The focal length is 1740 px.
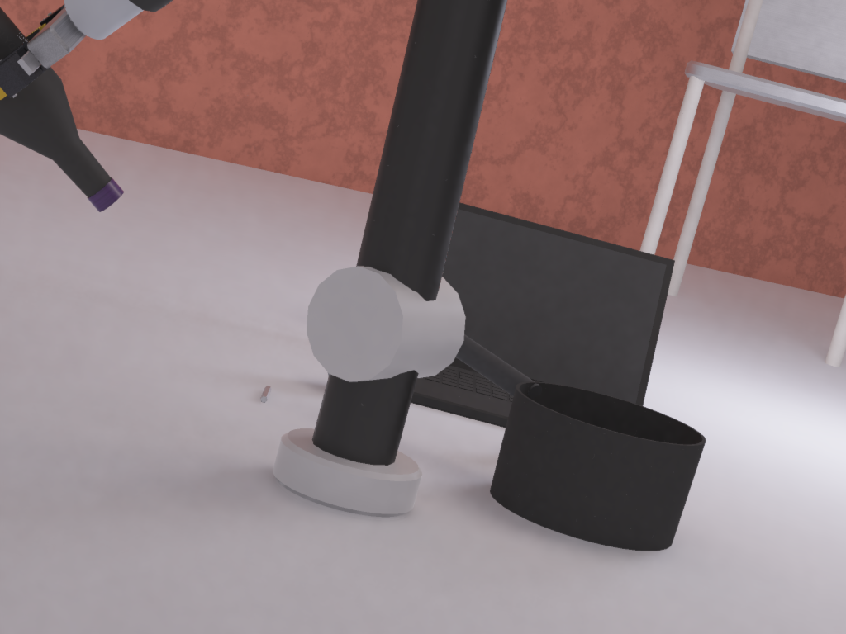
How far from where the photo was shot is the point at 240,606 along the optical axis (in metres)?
1.060

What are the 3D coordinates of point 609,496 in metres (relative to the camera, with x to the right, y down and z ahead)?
(0.153, 0.148, 1.428)

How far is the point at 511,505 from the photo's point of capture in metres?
1.465

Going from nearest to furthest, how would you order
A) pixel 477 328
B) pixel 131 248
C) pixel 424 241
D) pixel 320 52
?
1. pixel 424 241
2. pixel 477 328
3. pixel 131 248
4. pixel 320 52

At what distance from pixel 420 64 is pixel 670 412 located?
96.3 centimetres

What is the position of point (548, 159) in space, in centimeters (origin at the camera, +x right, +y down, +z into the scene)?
(30.7, -38.3, 422.2)

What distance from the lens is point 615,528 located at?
1434 millimetres

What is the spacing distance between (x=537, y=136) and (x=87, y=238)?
2.058 m

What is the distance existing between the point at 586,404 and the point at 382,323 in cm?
33.7

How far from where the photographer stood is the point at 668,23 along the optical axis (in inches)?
168.05

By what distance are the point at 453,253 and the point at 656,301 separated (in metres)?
0.246

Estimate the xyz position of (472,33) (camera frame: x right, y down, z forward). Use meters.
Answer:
(0.037, -0.213, 1.300)

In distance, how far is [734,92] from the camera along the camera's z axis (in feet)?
11.332

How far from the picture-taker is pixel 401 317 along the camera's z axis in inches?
51.13

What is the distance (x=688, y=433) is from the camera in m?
1.534

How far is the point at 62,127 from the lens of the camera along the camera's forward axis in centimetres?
157.2

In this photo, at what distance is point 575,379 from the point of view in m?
2.016

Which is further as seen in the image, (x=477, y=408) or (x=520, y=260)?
(x=520, y=260)

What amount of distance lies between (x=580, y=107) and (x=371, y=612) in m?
3.215

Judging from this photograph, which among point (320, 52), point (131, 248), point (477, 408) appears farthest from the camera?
point (320, 52)

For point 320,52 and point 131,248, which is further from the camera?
point 320,52

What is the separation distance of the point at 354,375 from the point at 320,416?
0.194 feet
